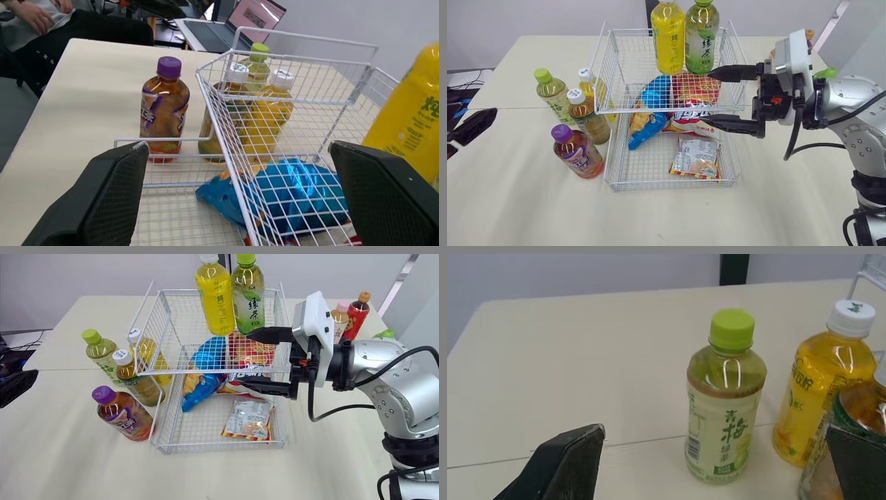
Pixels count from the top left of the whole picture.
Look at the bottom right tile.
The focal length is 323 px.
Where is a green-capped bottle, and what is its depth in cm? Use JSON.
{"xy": [726, 402], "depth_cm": 23.3}
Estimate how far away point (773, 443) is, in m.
0.338
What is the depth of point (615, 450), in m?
0.335
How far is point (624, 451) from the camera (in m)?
0.334
